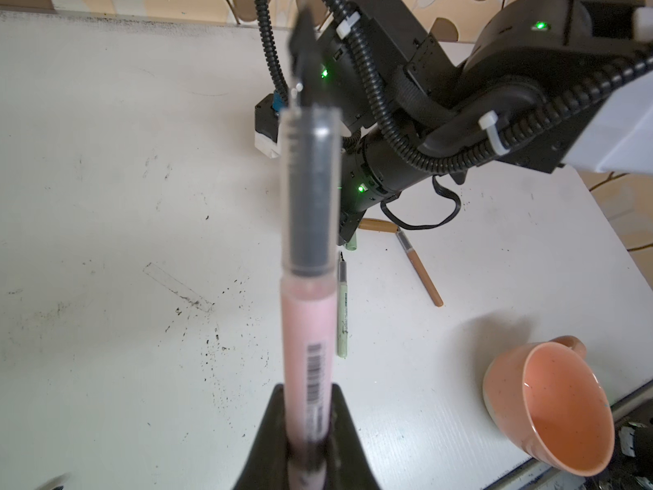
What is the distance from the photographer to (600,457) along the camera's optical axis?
11.82 inches

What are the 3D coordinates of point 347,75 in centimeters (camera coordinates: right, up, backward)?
(1.3, 10.6, -18.3)

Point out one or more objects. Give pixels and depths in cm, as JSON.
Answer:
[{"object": "white tabletop", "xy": [86, 212], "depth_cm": 29.2}, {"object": "slim pale pink marker pen", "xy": [308, 323], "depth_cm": 5.4}]

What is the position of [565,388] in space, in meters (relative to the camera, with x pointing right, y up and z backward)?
(0.290, -0.164, -0.355)

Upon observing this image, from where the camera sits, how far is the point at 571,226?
0.544 metres

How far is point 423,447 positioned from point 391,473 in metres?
0.047

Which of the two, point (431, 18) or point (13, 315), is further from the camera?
point (431, 18)

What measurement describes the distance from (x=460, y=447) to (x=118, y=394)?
1.243 ft

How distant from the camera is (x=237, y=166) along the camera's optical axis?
37.2 cm

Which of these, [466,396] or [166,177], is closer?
[166,177]

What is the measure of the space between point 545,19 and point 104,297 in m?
0.400

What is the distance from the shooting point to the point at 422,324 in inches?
14.77

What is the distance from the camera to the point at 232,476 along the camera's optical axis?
256 millimetres

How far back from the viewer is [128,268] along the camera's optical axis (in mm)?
287

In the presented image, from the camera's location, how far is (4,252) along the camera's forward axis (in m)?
0.256

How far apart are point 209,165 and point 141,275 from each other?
0.516 ft

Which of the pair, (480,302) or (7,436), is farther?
(480,302)

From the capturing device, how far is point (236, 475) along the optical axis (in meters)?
0.257
